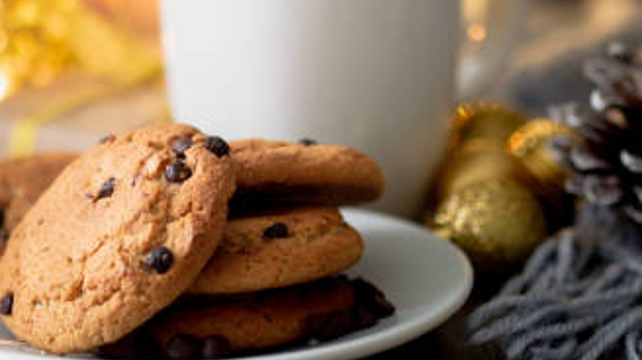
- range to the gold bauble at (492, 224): 64.1 centimeters
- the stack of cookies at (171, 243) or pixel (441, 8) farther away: pixel (441, 8)
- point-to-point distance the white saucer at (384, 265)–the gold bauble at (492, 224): 5.5 centimeters
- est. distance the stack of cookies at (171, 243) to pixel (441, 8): 15.8 centimeters
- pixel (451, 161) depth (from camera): 69.0 centimeters
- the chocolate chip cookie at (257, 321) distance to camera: 54.6 centimeters
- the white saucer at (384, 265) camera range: 60.0 centimeters
